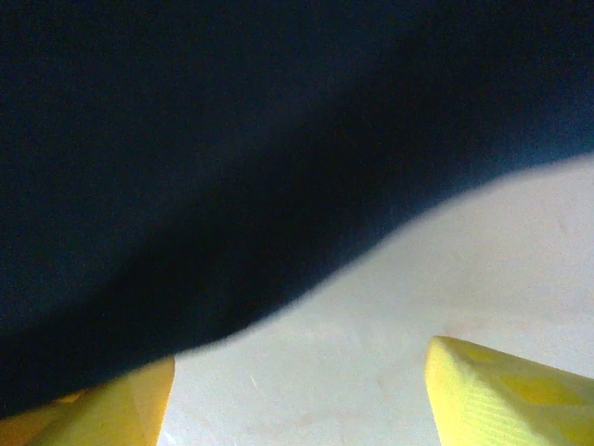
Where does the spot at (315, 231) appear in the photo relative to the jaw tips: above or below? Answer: above
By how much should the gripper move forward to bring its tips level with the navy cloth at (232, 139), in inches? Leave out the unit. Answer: 1.5
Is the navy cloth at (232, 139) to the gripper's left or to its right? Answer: left
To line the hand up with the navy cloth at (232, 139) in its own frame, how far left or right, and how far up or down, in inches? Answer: left: 0.8 / up: 1.8
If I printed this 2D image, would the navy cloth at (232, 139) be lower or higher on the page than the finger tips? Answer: higher
